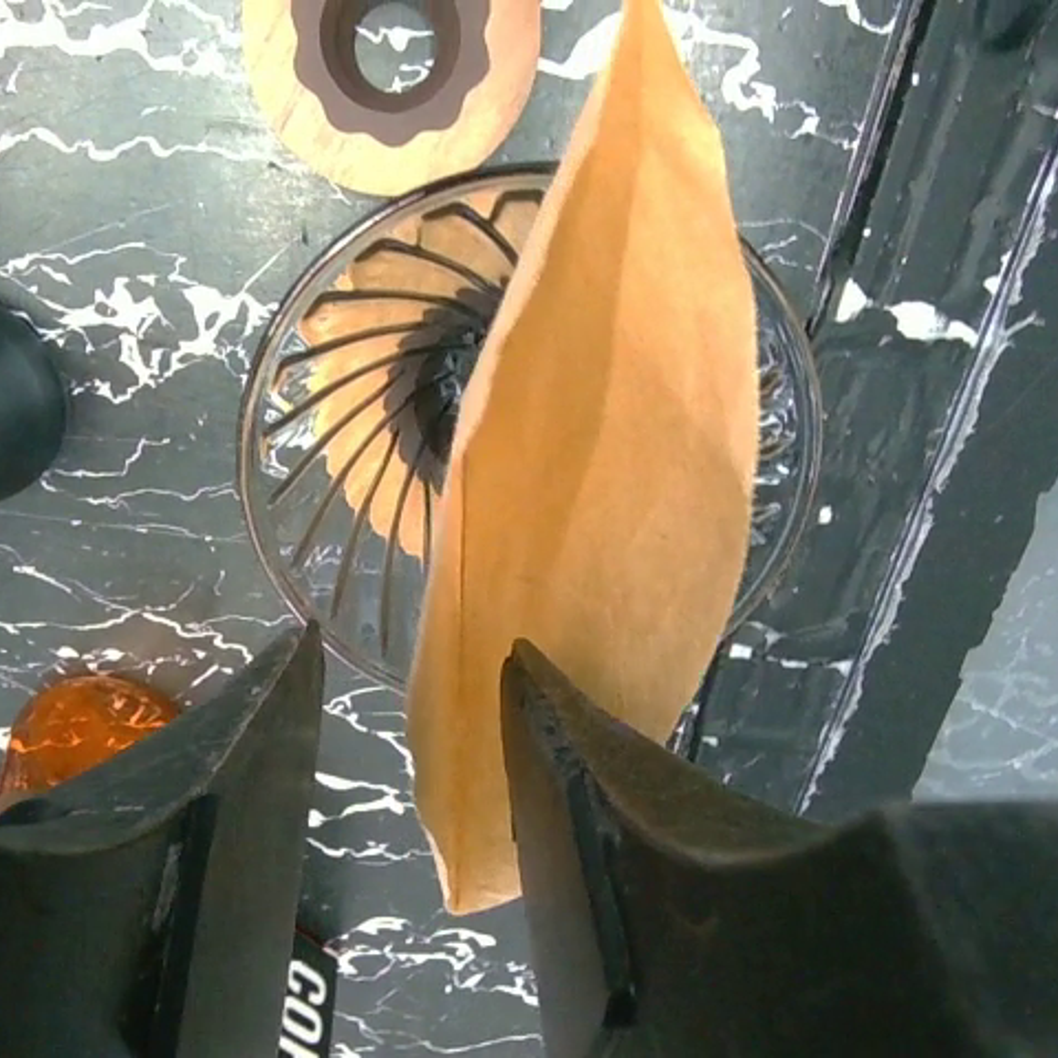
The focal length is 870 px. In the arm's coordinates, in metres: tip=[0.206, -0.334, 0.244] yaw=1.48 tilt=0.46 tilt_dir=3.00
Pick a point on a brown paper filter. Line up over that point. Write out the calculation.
Brown paper filter: pixel (598, 490)
Where the gripper would land: (407, 644)
Error right in the picture ≈ 0.032 m
Error up in the picture ≈ 0.027 m
Picture right, in the arm's axes = (cos(yaw), sin(yaw)) = (cos(1.48), sin(1.48)) = (0.091, 0.996)
Picture up, in the arm's axes = (-sin(yaw), cos(yaw)) = (-0.996, 0.091)
Move = error right × picture right + error up × picture up = 0.032 × (0.091, 0.996) + 0.027 × (-0.996, 0.091) = (-0.024, 0.034) m
New position = tip + move = (0.206, -0.334) + (-0.024, 0.034) = (0.182, -0.300) m
Distance to move = √((-0.024)² + 0.034²) = 0.042 m
Already lined up (within 0.02 m)? 0.042 ≥ 0.02, so no
